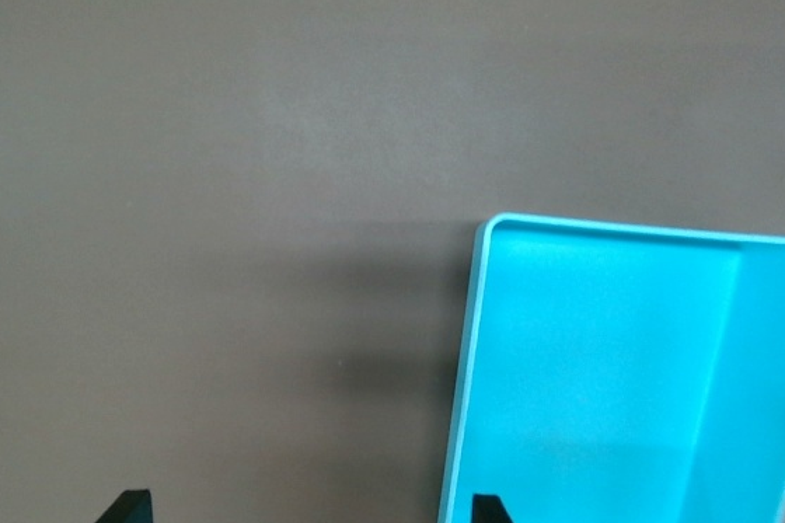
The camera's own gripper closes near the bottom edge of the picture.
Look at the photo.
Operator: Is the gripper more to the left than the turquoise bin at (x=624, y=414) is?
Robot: yes
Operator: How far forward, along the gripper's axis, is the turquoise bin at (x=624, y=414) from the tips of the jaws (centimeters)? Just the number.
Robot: 31
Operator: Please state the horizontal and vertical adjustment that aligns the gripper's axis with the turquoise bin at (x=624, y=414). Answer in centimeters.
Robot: right: 26; down: 7
